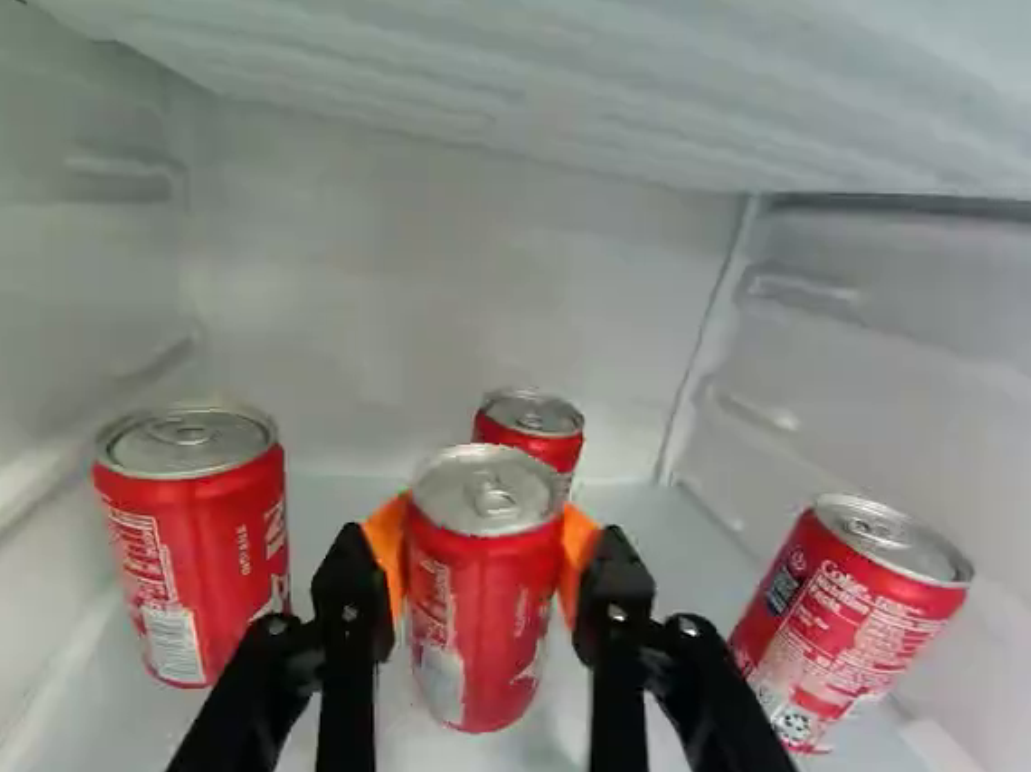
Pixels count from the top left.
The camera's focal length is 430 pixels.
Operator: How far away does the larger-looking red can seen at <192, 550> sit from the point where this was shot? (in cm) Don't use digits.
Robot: Fourteen centimetres
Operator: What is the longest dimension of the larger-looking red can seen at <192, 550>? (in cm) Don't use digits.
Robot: Eleven centimetres
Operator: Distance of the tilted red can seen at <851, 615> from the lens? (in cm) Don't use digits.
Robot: Sixteen centimetres
